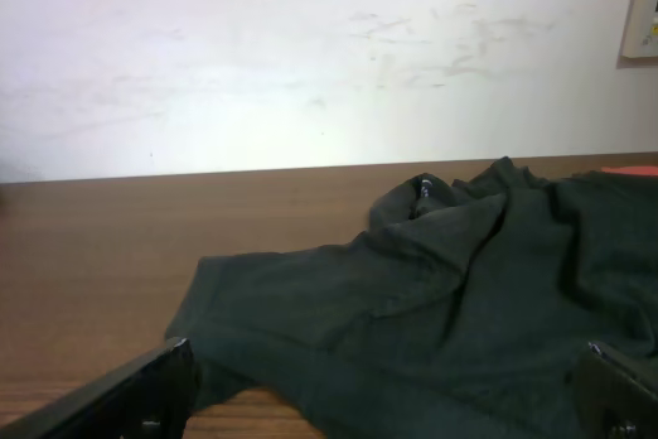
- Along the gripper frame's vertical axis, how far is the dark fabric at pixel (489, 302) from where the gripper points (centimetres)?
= down by 14.3
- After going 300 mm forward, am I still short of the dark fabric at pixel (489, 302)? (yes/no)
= No
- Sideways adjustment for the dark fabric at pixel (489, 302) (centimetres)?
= right by 8.8
